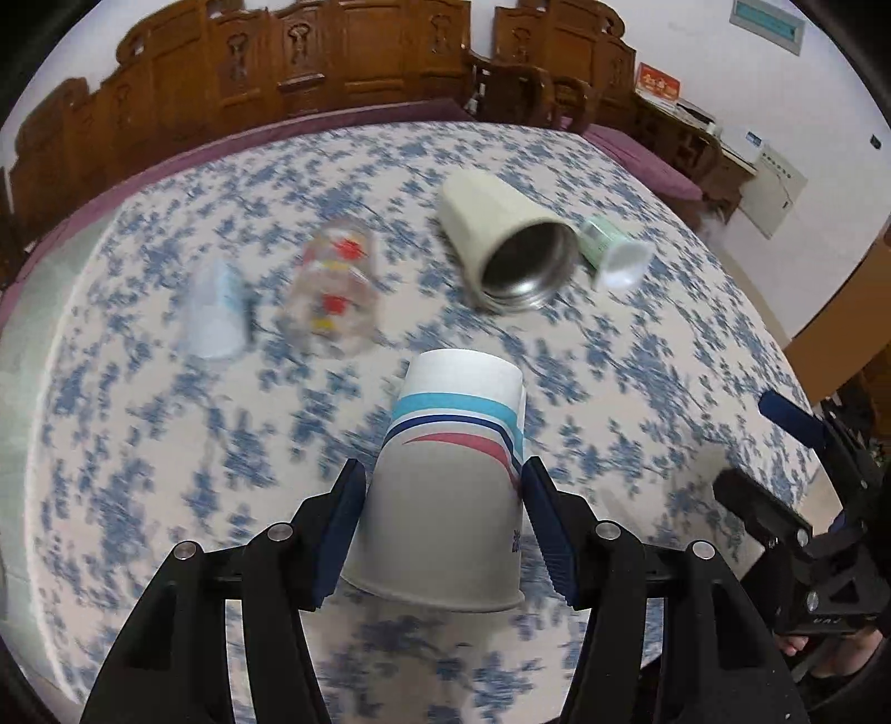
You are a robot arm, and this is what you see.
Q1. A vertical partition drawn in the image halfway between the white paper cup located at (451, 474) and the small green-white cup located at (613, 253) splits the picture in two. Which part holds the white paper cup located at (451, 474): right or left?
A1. Left.

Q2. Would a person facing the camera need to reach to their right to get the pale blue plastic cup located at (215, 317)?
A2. Yes.

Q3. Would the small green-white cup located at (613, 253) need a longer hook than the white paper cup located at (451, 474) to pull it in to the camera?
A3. Yes.

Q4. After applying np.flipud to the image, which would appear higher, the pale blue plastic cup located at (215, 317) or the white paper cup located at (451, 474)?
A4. The white paper cup.

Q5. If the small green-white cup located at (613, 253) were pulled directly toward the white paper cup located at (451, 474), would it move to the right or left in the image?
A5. Left.

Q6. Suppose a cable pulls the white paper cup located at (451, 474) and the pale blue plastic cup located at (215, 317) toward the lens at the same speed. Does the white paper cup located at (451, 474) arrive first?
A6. Yes.

